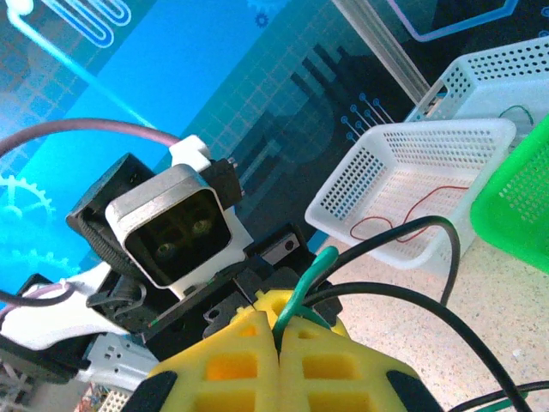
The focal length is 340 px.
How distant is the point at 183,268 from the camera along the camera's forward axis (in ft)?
0.51

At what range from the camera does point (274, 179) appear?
813mm

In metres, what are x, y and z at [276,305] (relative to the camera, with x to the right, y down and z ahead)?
(0.000, 0.045, 0.155)

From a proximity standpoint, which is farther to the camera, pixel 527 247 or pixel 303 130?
pixel 303 130

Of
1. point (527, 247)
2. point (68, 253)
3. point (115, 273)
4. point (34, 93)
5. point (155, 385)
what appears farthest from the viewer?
point (68, 253)

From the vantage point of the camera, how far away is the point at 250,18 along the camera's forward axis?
2.334ft

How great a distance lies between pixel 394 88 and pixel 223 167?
838 millimetres

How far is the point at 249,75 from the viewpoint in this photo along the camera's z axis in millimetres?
738

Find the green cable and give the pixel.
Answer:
(310, 281)

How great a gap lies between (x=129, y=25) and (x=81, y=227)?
588 millimetres

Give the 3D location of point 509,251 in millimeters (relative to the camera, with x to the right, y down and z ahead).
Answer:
(258, 47, 366)

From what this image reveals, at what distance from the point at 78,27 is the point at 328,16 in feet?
1.70

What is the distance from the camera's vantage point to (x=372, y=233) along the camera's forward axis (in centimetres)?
68.6

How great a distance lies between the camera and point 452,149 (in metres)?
0.59

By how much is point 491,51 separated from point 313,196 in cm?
46.9

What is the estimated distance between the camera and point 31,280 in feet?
1.47

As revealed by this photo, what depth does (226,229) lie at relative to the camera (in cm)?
15.9

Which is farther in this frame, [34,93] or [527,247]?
[34,93]
